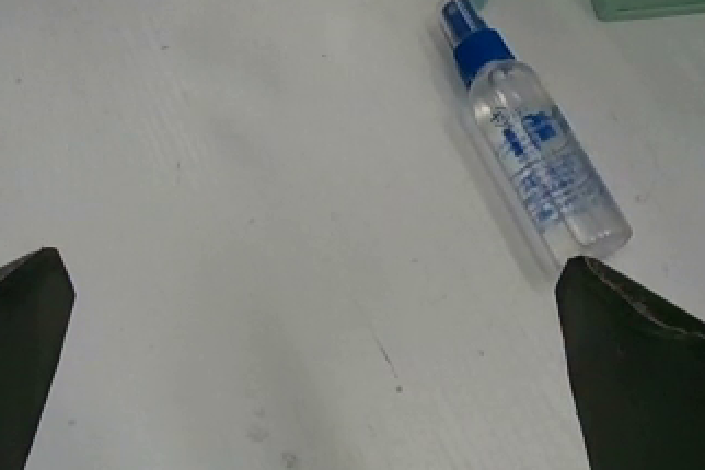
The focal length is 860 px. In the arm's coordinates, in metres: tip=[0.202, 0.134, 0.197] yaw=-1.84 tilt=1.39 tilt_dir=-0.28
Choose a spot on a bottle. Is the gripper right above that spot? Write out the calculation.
Bottle: at (530, 147)
Going straight down, the gripper lands at: (304, 467)
Gap right in the image ≈ 0.088 m
Gap up in the image ≈ 0.122 m
Image right, in the arm's axes = (cos(yaw), sin(yaw)) = (cos(-1.84), sin(-1.84)) = (-0.266, -0.964)
Image up, in the arm's axes = (-sin(yaw), cos(yaw)) = (0.964, -0.266)
Move = gap right * image right + gap up * image up = 0.088 * (-0.266, -0.964) + 0.122 * (0.964, -0.266) = (0.094, -0.117) m
Target = tip + move = (0.202, 0.134) + (0.094, -0.117) = (0.296, 0.017) m
Distance to move = sqrt(0.094^2 + (-0.117)^2) = 0.150 m
Lined up (within 0.02 m)? 0.150 >= 0.02, so no
